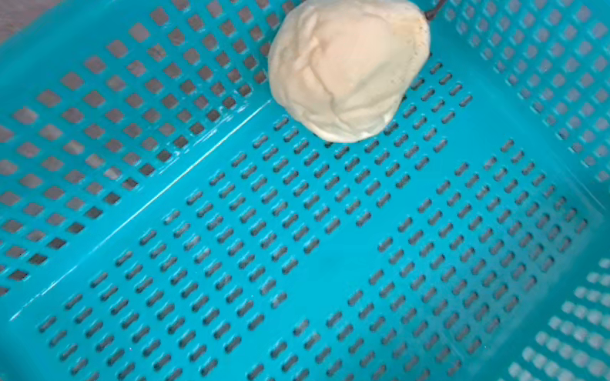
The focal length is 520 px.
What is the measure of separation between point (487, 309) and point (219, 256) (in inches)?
5.91

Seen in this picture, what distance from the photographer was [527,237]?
283 millimetres

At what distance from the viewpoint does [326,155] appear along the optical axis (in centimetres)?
31.0

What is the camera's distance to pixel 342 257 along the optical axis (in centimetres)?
29.6

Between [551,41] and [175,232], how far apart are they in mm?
224

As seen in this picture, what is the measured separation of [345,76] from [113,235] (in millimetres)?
153

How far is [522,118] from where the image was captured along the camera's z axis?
29.2 centimetres

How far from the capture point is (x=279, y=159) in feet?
1.031

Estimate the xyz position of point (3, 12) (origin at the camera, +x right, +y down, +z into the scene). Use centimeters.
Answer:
(-16.7, -9.9, 36.1)

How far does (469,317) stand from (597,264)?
0.254ft

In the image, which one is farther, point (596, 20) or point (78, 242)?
point (78, 242)

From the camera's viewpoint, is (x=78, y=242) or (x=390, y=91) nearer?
(x=390, y=91)

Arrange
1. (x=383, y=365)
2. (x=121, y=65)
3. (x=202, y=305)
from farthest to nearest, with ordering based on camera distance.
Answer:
(x=202, y=305) > (x=383, y=365) > (x=121, y=65)

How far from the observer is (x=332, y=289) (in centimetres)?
29.4

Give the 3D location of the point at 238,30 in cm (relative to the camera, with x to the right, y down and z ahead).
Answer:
(-3.0, -7.6, 27.8)

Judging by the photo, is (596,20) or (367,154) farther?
(367,154)

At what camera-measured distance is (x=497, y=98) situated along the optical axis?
0.978 feet

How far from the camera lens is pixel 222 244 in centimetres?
30.9

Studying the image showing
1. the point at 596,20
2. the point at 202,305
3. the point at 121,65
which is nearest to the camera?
the point at 596,20

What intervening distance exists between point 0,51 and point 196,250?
4.88 inches

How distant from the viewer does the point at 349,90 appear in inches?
10.02

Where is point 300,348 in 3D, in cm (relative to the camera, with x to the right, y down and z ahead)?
(0.1, 7.8, 29.1)

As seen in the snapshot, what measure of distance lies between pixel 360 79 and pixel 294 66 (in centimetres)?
3.2
